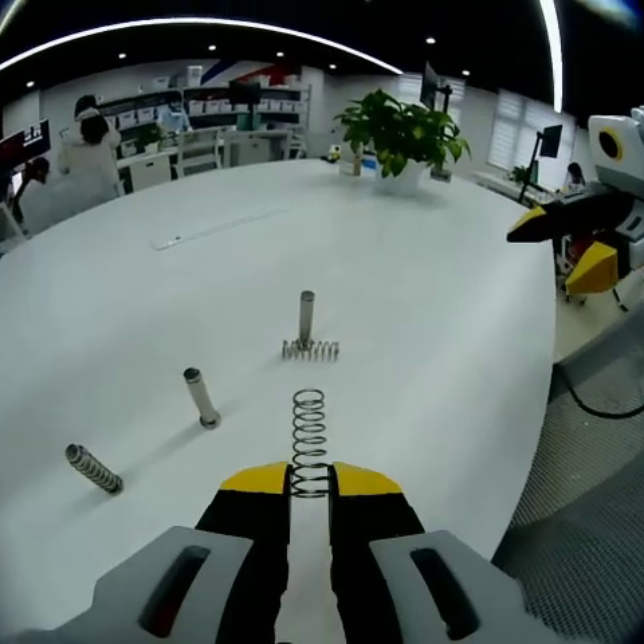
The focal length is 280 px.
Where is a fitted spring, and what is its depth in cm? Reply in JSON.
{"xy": [293, 349], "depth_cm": 26.6}
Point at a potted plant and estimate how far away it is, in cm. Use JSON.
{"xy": [412, 137], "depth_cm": 60.2}
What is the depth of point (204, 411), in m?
0.187
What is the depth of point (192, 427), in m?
0.198
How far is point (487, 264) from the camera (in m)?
0.465
